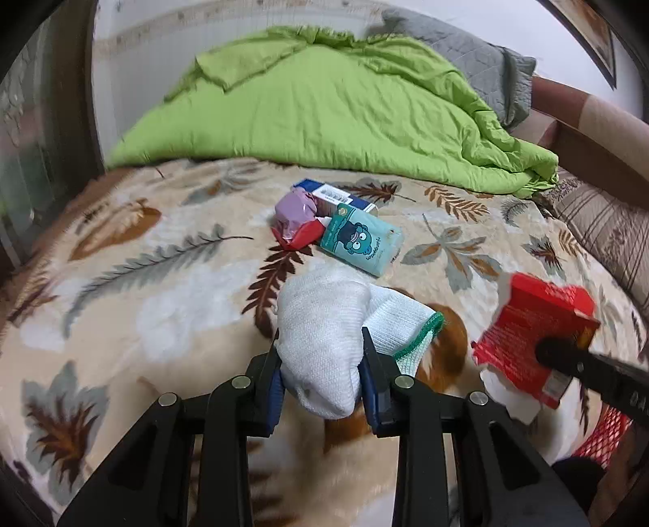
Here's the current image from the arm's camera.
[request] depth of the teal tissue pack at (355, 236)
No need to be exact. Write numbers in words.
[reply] two hundred fifty-one millimetres
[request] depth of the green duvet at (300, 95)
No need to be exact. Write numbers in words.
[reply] four hundred fifty-four millimetres
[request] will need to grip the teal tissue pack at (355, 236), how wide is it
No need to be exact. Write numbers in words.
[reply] fifty-five millimetres
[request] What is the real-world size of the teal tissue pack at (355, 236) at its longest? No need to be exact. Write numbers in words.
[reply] seventy-seven millimetres
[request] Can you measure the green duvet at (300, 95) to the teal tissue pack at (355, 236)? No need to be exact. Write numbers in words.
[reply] four hundred fifteen millimetres
